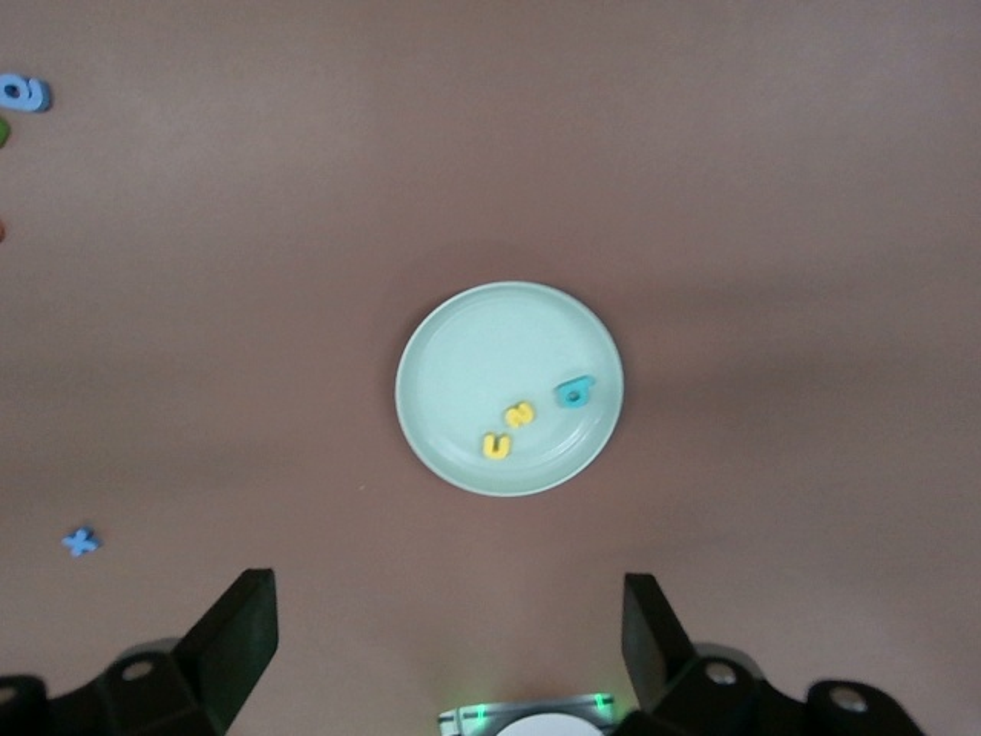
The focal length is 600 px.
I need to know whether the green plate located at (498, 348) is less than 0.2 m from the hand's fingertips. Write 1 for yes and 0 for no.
0
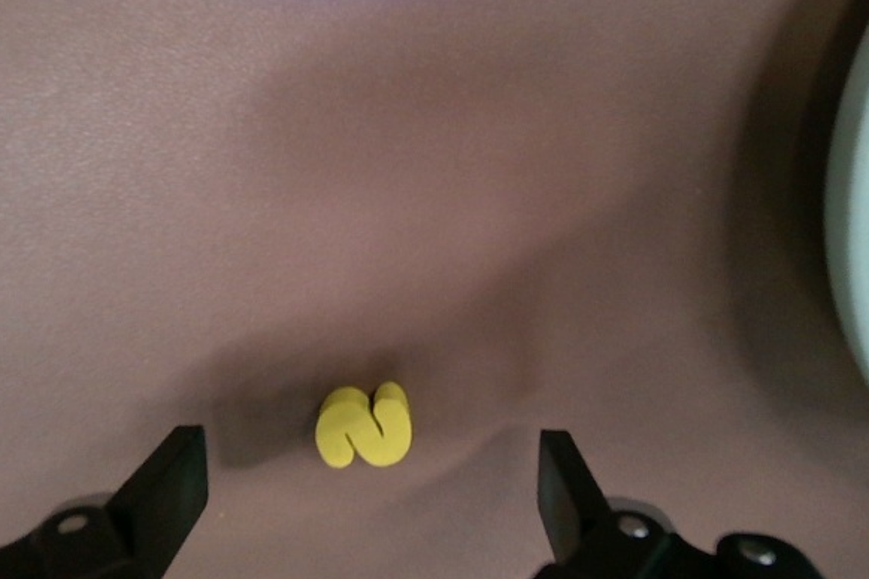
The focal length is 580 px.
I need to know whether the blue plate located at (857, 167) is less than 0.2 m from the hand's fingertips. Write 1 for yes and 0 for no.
1
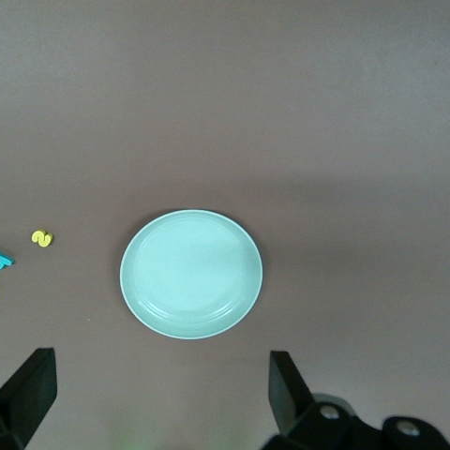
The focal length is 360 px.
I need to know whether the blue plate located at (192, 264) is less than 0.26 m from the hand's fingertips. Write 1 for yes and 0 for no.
0
